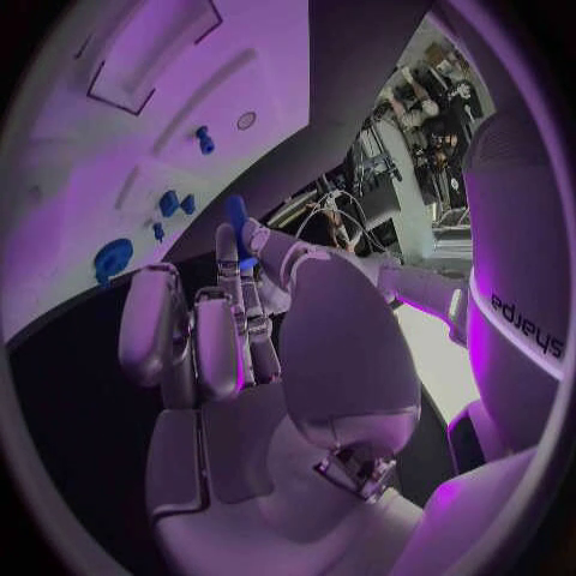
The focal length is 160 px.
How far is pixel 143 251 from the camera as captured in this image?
0.219 meters

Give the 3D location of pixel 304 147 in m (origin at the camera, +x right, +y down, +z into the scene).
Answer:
(0.042, -0.235, 0.287)

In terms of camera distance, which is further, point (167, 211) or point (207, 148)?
point (167, 211)

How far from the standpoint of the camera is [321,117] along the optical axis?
211mm

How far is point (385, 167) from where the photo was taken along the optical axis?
3.766 ft

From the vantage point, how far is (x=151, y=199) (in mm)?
142

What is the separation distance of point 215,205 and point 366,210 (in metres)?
1.401

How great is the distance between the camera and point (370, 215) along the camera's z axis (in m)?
1.294

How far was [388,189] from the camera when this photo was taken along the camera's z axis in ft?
3.770

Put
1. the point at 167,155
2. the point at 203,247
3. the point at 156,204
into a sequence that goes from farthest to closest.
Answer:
the point at 203,247, the point at 156,204, the point at 167,155

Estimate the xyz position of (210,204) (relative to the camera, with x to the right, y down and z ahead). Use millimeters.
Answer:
(-140, -127, 275)

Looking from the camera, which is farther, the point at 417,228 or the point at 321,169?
the point at 417,228

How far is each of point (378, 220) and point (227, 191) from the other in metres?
1.430

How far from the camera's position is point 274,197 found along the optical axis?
0.498 m

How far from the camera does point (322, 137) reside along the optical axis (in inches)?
11.23

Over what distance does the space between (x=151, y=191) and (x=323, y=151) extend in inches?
15.58

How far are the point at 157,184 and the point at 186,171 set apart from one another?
0.118 ft

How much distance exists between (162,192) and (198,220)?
15.4 cm

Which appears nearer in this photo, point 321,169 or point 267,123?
point 267,123

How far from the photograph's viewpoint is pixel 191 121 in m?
0.098

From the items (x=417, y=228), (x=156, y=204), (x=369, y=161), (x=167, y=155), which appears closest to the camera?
(x=167, y=155)

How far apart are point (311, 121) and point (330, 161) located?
0.981 ft

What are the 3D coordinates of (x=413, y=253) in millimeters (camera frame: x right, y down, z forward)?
(2363, -495, 2364)
